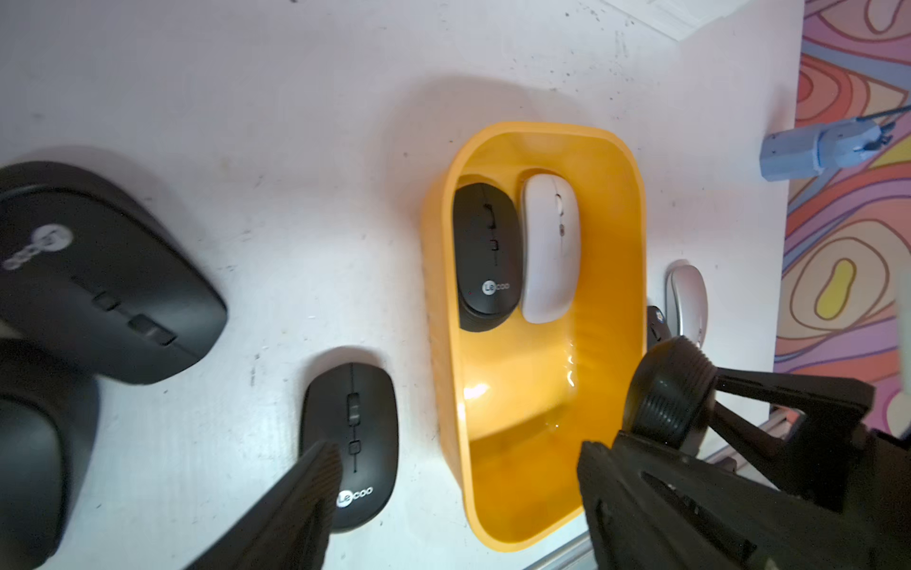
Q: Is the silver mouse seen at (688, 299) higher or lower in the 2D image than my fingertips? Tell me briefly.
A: The silver mouse seen at (688, 299) is higher in the 2D image.
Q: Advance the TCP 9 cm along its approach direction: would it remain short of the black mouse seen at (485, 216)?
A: yep
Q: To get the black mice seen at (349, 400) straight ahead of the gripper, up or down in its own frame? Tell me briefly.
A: It's down in the gripper's frame.
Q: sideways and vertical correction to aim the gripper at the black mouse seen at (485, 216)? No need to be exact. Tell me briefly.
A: You'd go 2 cm to the right and 3 cm up.
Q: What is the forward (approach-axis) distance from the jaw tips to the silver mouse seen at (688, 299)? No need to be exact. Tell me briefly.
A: 24 cm in the pointing direction.
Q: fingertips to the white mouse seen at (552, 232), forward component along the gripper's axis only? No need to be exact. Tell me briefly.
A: That'd be 17 cm.
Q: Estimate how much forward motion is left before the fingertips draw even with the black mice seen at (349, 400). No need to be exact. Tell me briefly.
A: Roughly 7 cm.
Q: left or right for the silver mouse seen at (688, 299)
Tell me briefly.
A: Easy: right.
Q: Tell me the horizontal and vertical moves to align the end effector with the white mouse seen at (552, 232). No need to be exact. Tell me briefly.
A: Move 7 cm to the right and 1 cm up.
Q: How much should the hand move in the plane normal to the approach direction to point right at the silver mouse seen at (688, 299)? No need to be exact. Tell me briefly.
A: It's 26 cm to the right and 9 cm down.
